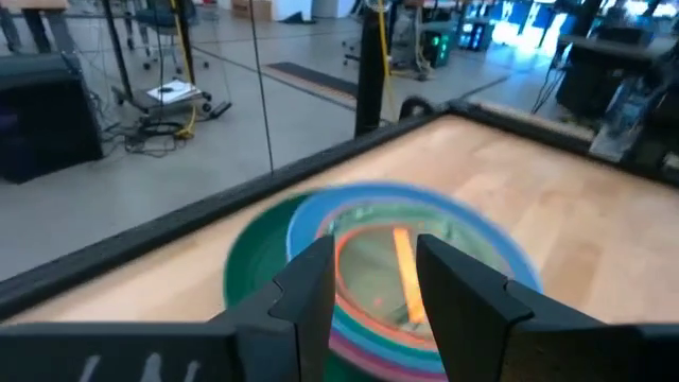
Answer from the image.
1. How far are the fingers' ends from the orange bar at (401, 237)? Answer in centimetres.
20.5
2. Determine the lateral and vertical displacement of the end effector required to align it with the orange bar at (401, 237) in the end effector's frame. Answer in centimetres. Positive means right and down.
[4.2, 8.6]
